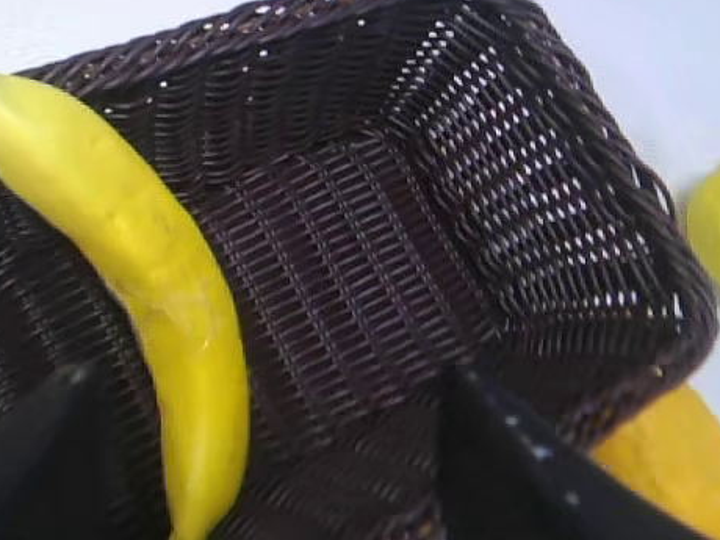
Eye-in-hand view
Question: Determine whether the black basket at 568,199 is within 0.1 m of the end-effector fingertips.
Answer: No.

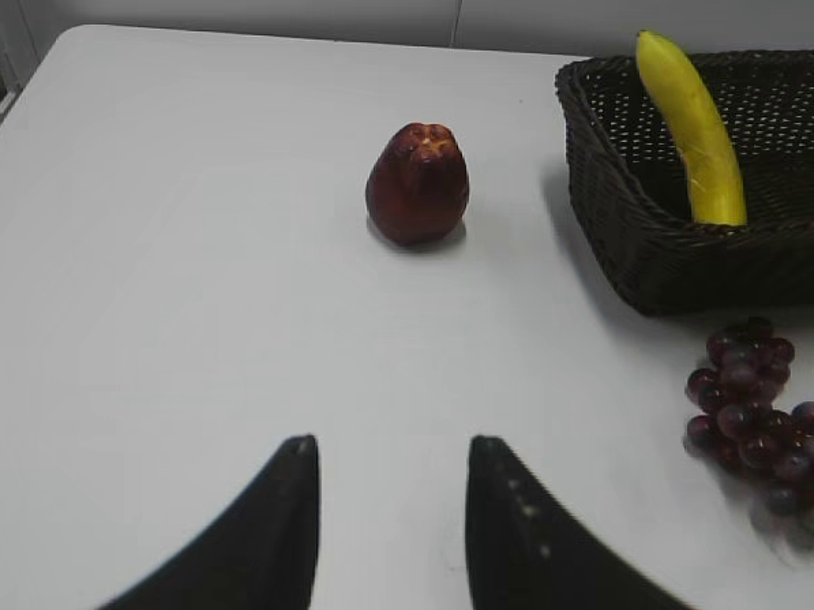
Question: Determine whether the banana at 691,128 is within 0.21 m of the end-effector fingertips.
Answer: No.

